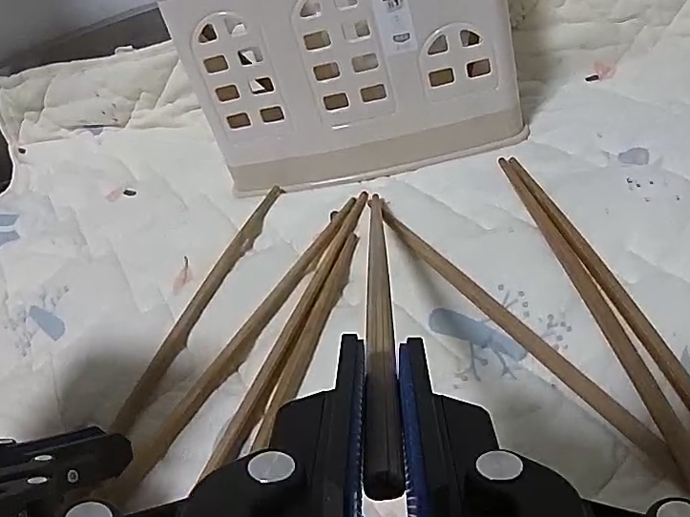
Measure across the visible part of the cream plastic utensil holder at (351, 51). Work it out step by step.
Real size ~ 18.6 cm
Edge pixels: (195, 90), (508, 14)
Apparent size = sqrt((508 - 195)**2 + (90 - 14)**2) = 322 px
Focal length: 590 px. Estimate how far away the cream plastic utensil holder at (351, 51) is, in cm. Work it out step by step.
Depth = focal length * real size / apparent size = 590 * 18.6 / 322 = 34.1 cm
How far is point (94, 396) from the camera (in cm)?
25.9
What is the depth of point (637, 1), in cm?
38.6
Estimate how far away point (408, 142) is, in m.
0.346
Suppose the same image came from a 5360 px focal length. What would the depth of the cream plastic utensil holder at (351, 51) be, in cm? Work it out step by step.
Depth = focal length * real size / apparent size = 5360 * 18.6 / 322 = 309.6 cm
